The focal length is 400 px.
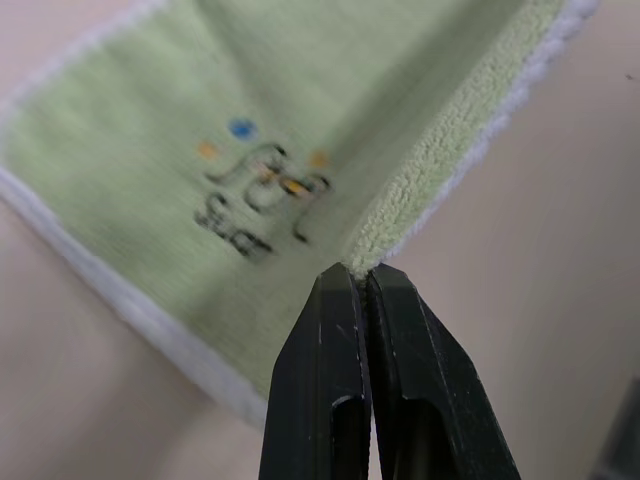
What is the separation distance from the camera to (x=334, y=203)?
163 mm

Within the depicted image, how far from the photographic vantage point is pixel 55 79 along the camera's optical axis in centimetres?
17.5

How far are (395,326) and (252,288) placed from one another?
89 mm

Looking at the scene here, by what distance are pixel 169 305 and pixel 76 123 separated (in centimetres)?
9.4

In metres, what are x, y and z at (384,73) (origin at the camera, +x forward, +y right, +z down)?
(0.189, 0.031, -0.081)

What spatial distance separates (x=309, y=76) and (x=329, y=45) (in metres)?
0.02

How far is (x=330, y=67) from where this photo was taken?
189mm

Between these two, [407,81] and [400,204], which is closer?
[400,204]

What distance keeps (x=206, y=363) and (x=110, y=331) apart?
1.48 inches

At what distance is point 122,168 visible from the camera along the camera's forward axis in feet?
0.54

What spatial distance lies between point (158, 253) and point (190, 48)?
102mm

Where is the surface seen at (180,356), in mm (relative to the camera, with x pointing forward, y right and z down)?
(139, -49, 41)

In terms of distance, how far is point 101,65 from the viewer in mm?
179

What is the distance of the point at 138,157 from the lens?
0.17 metres

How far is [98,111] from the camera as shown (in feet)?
0.57

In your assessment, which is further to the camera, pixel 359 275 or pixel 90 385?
pixel 90 385

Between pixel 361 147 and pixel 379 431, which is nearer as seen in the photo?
pixel 379 431

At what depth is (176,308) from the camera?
143 millimetres

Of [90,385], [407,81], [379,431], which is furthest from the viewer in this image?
[407,81]

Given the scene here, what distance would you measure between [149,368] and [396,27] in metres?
0.19

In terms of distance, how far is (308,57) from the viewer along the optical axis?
19.0 cm

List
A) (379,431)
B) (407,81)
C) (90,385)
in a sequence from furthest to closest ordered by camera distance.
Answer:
1. (407,81)
2. (90,385)
3. (379,431)

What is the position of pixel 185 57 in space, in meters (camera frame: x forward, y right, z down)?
(0.184, -0.063, -0.087)
